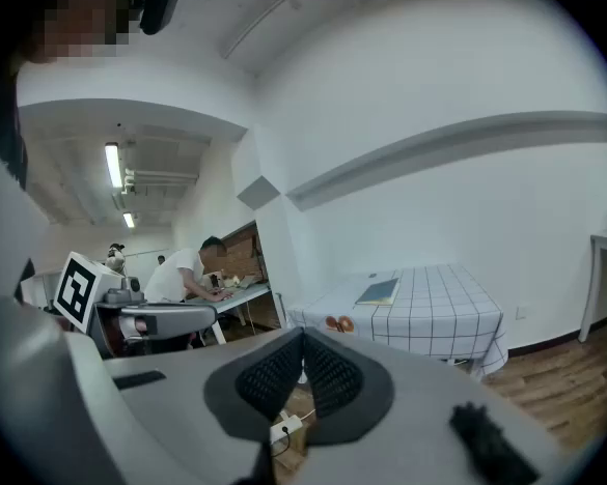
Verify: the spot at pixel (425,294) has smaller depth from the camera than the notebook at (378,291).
yes
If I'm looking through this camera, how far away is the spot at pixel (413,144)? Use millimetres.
706 millimetres
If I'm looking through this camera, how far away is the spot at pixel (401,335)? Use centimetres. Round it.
39 centimetres
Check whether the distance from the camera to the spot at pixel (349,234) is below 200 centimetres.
yes
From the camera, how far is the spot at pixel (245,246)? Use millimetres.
1892 millimetres
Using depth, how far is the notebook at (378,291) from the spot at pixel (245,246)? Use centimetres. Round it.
166 centimetres
